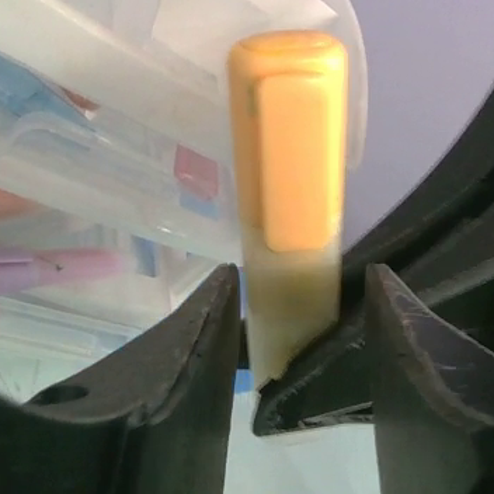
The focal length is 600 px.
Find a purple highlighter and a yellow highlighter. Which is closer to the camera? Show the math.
Purple highlighter: pixel (2, 271), depth ≈ 27.6 cm
Yellow highlighter: pixel (286, 65), depth ≈ 11.2 cm
Comparison: 11.2 < 27.6
Answer: yellow highlighter
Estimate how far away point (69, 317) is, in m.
0.305
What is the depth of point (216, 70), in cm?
27.0
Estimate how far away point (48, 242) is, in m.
0.313
